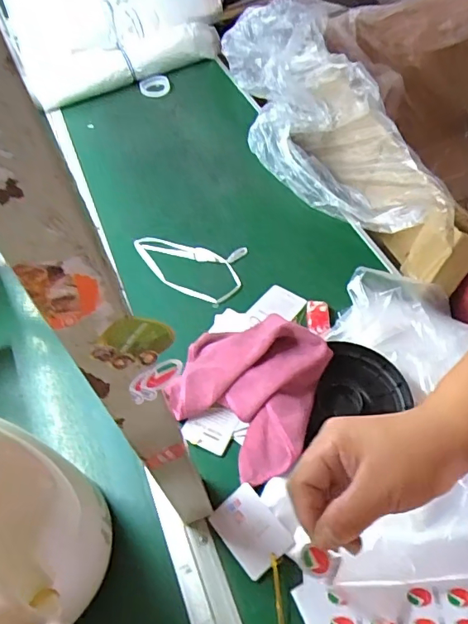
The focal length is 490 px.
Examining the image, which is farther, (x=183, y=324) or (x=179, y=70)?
(x=179, y=70)

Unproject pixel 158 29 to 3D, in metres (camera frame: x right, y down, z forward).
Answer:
(-0.154, -0.577, 0.999)

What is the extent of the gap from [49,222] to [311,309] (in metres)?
0.469

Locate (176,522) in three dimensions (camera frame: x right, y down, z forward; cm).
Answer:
(-5.5, 20.0, 46.5)

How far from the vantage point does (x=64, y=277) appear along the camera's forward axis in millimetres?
180

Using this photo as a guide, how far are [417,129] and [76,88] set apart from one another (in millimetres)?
772

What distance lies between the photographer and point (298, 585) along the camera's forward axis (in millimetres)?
423

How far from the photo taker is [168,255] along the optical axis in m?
0.686

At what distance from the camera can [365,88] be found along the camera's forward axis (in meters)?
0.703

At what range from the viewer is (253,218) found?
28.47 inches

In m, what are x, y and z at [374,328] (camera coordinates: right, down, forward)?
(0.160, 0.018, 0.560)

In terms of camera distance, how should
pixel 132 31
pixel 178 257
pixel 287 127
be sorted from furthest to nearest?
pixel 132 31 > pixel 287 127 > pixel 178 257

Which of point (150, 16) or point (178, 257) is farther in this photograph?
point (150, 16)

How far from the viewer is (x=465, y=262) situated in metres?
0.562

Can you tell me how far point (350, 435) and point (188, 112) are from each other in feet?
2.619

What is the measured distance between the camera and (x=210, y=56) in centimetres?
102.5

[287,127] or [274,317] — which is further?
[287,127]

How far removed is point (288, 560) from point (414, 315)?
297mm

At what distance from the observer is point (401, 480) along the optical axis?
285mm

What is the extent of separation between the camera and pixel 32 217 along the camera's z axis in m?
0.156

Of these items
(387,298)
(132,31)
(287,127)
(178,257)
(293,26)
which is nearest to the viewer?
(387,298)

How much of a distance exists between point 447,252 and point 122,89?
2.376 feet
